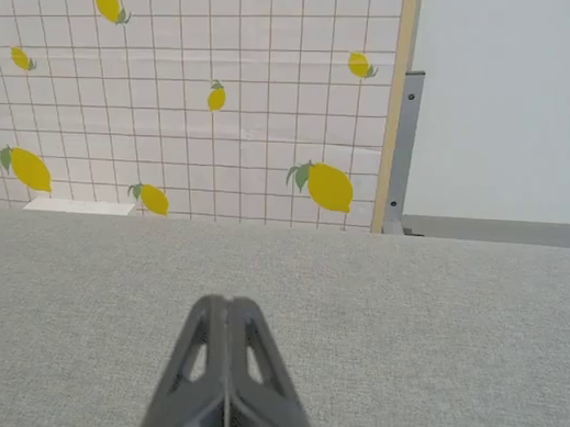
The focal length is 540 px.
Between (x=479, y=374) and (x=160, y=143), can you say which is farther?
(x=160, y=143)

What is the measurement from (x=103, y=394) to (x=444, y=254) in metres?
0.292

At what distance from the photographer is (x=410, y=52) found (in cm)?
89.4

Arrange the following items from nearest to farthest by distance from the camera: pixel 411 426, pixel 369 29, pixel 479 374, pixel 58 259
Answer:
1. pixel 411 426
2. pixel 479 374
3. pixel 58 259
4. pixel 369 29

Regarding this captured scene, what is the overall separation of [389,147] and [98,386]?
74.8 cm

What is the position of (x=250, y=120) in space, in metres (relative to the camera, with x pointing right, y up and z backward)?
(-0.058, 0.158, -0.951)

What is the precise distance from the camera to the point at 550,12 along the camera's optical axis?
101.5cm

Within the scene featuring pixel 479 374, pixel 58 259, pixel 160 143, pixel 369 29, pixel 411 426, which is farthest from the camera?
pixel 160 143

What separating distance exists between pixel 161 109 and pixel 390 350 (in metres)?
0.734

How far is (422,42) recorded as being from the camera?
104.6cm

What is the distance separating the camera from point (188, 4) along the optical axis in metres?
0.883

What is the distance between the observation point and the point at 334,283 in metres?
0.397

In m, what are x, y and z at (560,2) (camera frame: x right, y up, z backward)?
(0.458, 0.351, -1.007)

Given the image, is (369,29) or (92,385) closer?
(92,385)

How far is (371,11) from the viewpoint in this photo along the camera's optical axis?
0.869 metres

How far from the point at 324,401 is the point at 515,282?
0.663 ft

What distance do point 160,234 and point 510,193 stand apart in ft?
2.919

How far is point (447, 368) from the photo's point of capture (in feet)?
1.043

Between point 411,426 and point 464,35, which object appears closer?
point 411,426

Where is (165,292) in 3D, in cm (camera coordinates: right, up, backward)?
(-8.3, -5.6, -37.2)

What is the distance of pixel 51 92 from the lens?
96.0 centimetres

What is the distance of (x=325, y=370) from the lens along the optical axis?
1.017 feet

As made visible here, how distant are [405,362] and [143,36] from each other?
76.4cm
